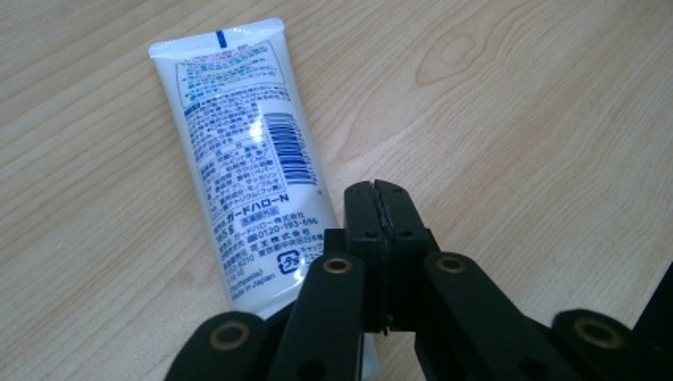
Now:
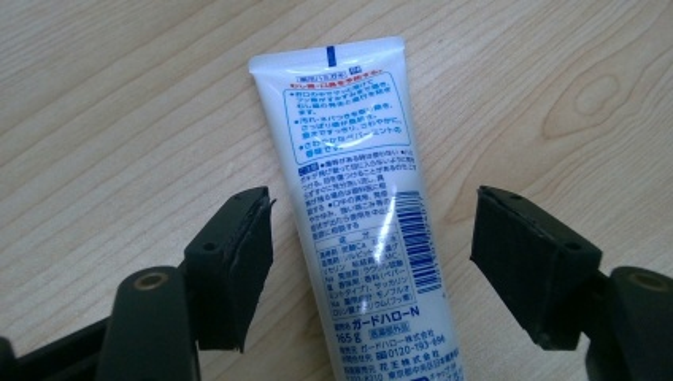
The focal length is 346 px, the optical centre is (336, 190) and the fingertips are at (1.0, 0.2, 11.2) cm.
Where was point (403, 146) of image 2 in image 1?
[277, 84]
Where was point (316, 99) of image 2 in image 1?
[205, 66]
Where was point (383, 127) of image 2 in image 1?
[258, 72]
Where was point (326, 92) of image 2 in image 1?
[215, 62]
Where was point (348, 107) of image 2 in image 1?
[232, 67]
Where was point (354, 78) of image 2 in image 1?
[240, 51]
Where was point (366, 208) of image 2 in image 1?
[240, 127]
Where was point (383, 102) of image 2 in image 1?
[260, 58]
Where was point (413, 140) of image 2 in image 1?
[293, 89]
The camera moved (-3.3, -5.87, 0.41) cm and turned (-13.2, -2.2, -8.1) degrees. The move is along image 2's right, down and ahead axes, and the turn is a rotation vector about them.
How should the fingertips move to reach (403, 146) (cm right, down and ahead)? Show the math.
Same point in image 1: (277, 84)
Lens distortion: small
With the camera's turn undone = (277, 84) rotated by (13.2, 2.2, 8.1) degrees = (308, -18)
Disparity in y = -18 − 146 = -164 px
Pixels from centre = -18 − 190 = -208 px
Depth = (focal length × move down − pixels from centre × move ahead) / disparity = (346 × (-5.87) − (-208) × 0.41) / (-164) = (-2031.02 − (-85.28)) / (-164) = -1945.74 / (-164) = 11.9 cm
Right of the camera = (x − centre x) × depth / focal length = (403 − 336) × 11.9 / 346 = 2.3 cm
Down from the camera = (y − centre y) × depth / focal length = (146 − 190) × 11.9 / 346 = -1.5 cm
From the fingertips = (right, down, depth) − fingertips = (2.3, -1.5, 11.9) − (1.0, 0.2, 11.2) = (1.3, -1.7, 0.7) cm
Between the fingers? maybe
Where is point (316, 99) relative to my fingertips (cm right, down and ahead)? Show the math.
Same point in image 1: (205, 66)
Lens distortion: small
With the camera's turn undone = (205, 66) rotated by (13.2, 2.2, 8.1) degrees = (231, -51)
Disparity in y = -51 − 99 = -150 px
Pixels from centre = -51 − 190 = -241 px
Depth = (focal length × move down − pixels from centre × move ahead) / disparity = (346 × (-5.87) − (-241) × 0.41) / (-150) = (-2031.02 − (-98.81)) / (-150) = -1932.21 / (-150) = 12.9 cm
Right of the camera = (x − centre x) × depth / focal length = (316 − 336) × 12.9 / 346 = -0.7 cm
Down from the camera = (y − centre y) × depth / focal length = (99 − 190) × 12.9 / 346 = -3.4 cm
From the fingertips = (right, down, depth) − fingertips = (-0.7, -3.4, 12.9) − (1.0, 0.2, 11.2) = (-1.7, -3.6, 1.7) cm
Between the fingers? no
